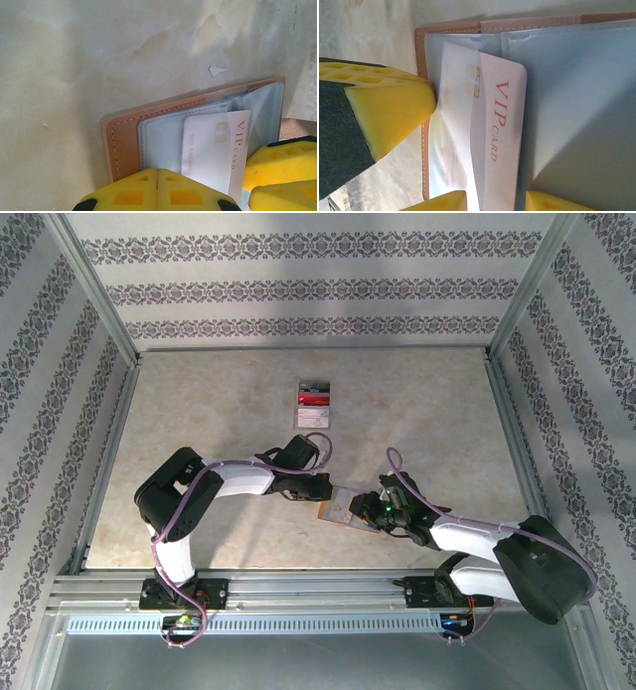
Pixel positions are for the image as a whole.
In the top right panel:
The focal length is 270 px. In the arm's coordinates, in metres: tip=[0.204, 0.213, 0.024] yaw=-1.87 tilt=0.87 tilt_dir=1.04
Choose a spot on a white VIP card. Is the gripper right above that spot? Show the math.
White VIP card: at (496, 121)
Where the gripper would land: (521, 191)
Error right in the image: about -0.014 m
Error up in the image: about 0.025 m
Image right, in the arm's axes = (cos(yaw), sin(yaw)) = (cos(-1.87), sin(-1.87)) = (-0.295, -0.956)
Image up, in the arm's axes = (-sin(yaw), cos(yaw)) = (0.956, -0.295)
Move = error right * image right + error up * image up = -0.014 * (-0.295, -0.956) + 0.025 * (0.956, -0.295) = (0.028, 0.006) m
Goal = tip + move = (0.204, 0.213) + (0.028, 0.006) = (0.232, 0.219) m
Distance to move = sqrt(0.028^2 + 0.006^2) = 0.029 m
Lined up (within 0.02 m)? 0.029 >= 0.02, so no
